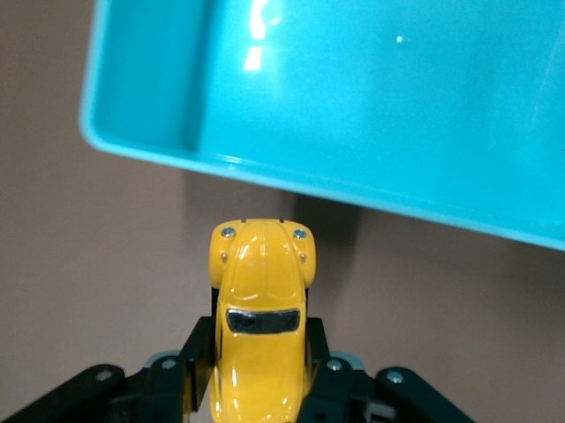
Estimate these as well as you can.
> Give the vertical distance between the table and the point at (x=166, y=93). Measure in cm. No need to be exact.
Its height is 4 cm.
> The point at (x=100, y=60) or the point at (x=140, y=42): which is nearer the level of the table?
The point at (x=140, y=42) is lower.
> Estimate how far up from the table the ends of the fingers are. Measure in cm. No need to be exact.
The drop is 11 cm.
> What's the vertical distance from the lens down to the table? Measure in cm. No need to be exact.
The camera is at 26 cm.
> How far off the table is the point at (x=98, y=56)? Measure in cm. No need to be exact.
It's 10 cm up.
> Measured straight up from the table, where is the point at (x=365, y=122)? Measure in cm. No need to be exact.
Its height is 0 cm.
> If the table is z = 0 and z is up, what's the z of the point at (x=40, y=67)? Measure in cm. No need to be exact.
It's 0 cm up.
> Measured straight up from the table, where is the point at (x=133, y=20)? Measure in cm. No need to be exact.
Its height is 8 cm.
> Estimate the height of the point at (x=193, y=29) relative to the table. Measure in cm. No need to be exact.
Its height is 2 cm.
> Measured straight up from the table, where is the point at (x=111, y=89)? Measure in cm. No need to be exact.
It's 9 cm up.
